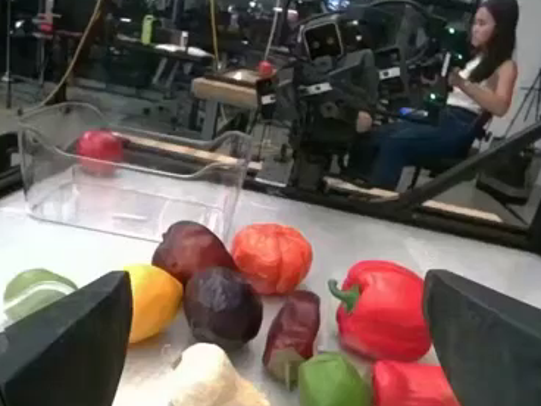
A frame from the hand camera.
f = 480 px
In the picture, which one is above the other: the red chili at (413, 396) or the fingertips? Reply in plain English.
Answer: In the picture, the fingertips are above the red chili at (413, 396).
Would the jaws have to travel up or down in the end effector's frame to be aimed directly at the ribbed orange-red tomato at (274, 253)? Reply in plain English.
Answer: For pointing at the ribbed orange-red tomato at (274, 253), the required vertical shift in gripper coordinates is down.
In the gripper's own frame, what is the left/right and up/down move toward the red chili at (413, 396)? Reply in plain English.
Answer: To center the red chili at (413, 396) on the tool axis, the gripper moves 0.114 m to the right and 0.178 m down.
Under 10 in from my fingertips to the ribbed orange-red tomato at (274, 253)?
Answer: nope
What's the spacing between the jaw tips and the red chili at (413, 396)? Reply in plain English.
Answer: From the end effector fingertips to the red chili at (413, 396) it is 0.271 m.
